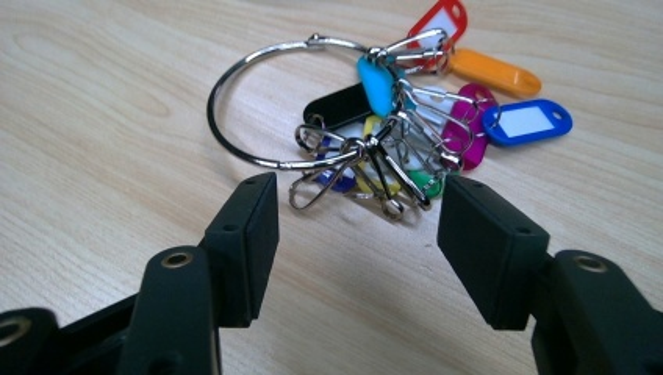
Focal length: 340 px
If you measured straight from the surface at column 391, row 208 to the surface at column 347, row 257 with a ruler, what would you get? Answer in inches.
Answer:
~1.0 inches.
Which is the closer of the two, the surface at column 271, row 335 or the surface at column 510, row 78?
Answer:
The surface at column 271, row 335.
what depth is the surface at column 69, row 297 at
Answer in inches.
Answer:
~5.1 inches.
